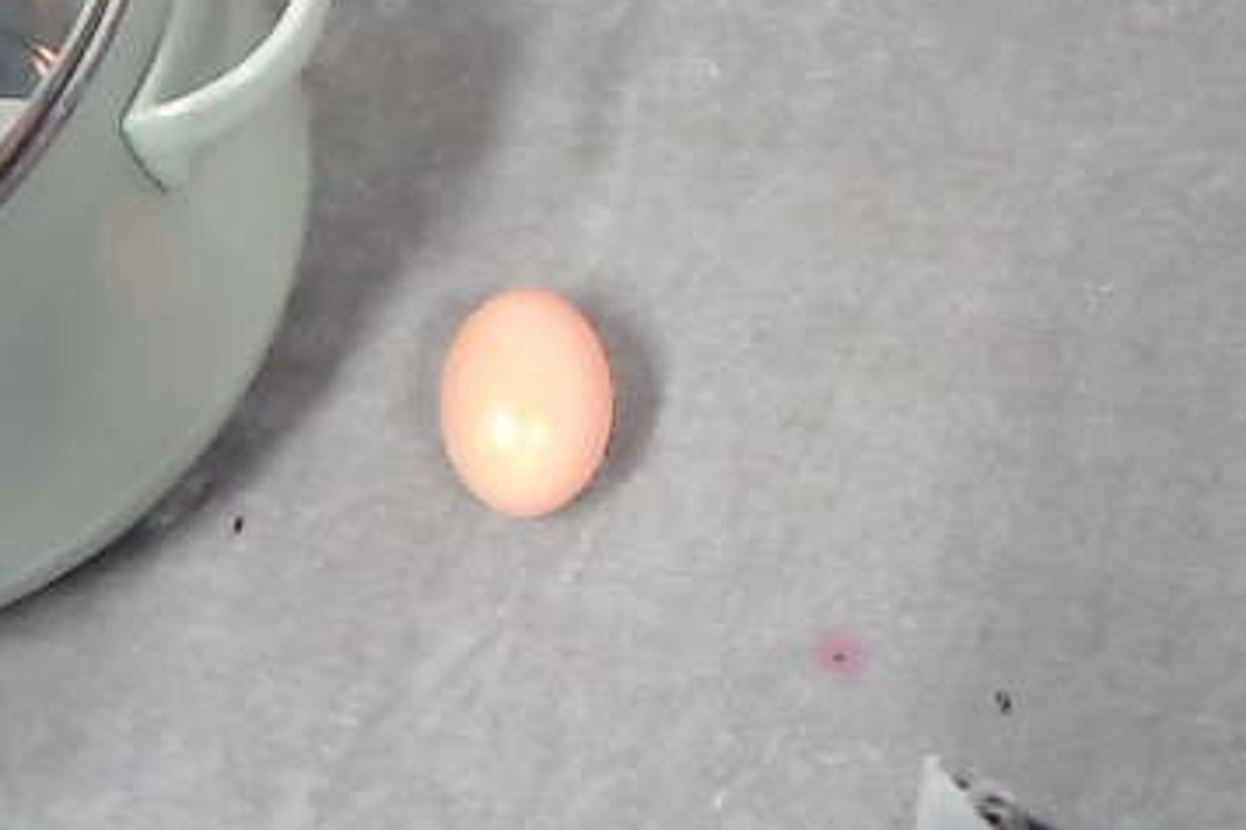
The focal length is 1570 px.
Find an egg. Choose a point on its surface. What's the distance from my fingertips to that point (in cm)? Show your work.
Where the fingertips would meet: pixel (411, 811), depth ≈ 13.4 cm
Egg: pixel (530, 404), depth ≈ 37.3 cm
Forward = object depth - fingertip depth = 37.3 - 13.4 = 23.9 cm
Right of the fingertips ≈ 2.8 cm
Down from the fingertips ≈ -5.0 cm
Straight-line distance = √(forward² + right² + down²) = √(23.9² + 2.8² + (-5.0)²) = 24.6 cm
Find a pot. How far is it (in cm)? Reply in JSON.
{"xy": [5, 334], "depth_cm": 32.4}
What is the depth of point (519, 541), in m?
0.398
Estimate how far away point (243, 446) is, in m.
0.427
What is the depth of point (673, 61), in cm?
44.6
